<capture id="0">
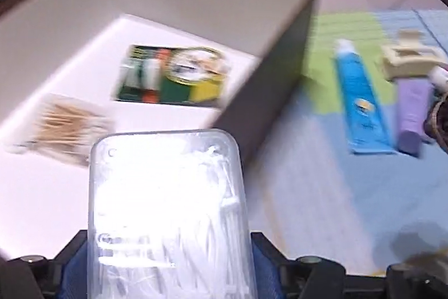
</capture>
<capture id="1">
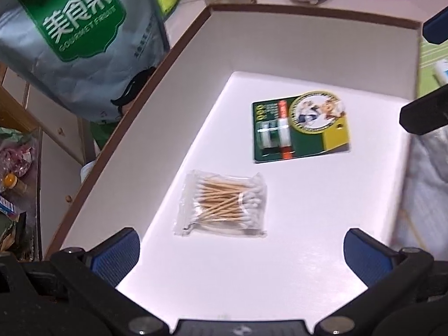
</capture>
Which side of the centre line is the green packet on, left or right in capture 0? Left.
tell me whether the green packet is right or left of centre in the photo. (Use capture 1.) Right.
